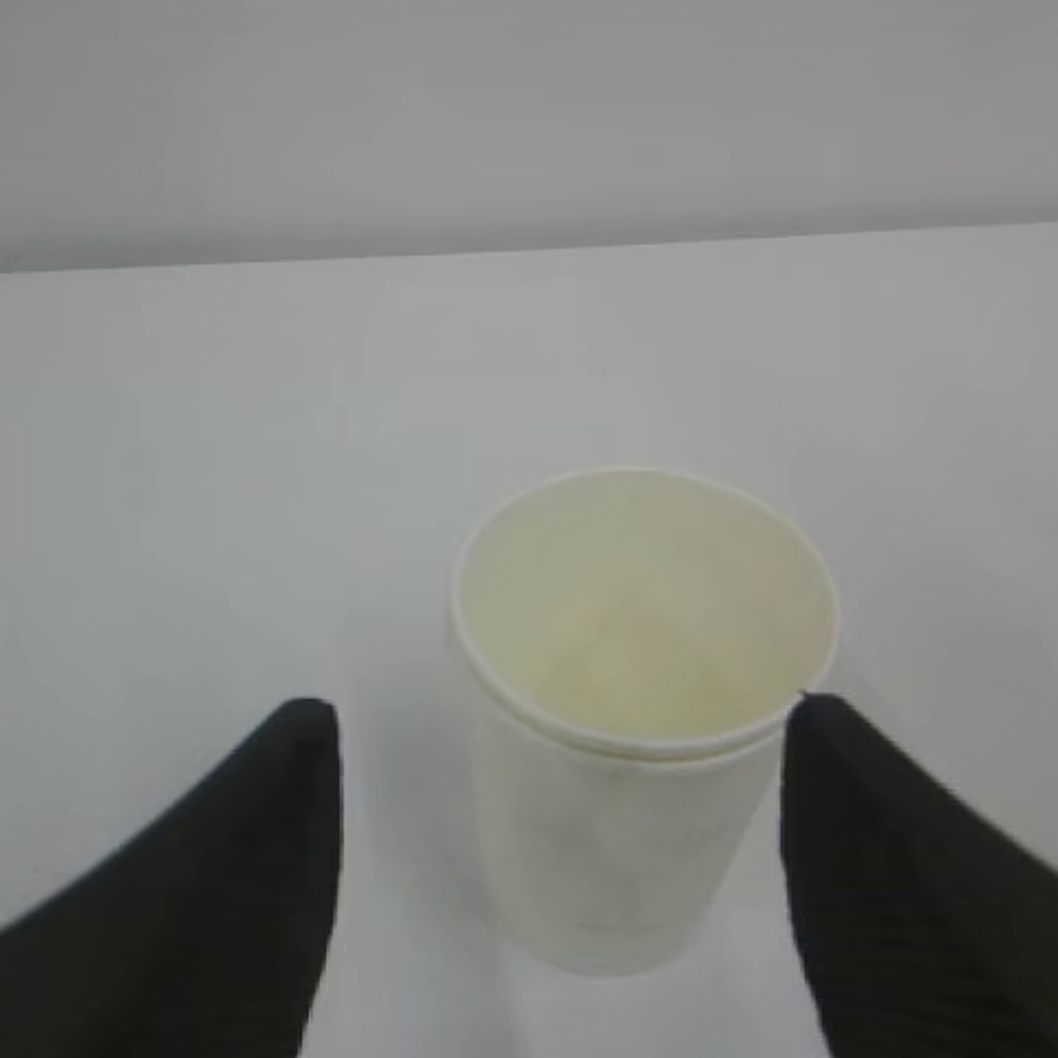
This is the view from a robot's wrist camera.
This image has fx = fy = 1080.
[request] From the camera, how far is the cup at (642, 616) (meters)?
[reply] Depth: 0.23 m.
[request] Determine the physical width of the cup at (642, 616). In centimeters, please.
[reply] Maybe 6 cm.
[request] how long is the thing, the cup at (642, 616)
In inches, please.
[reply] Somewhere around 4 in.
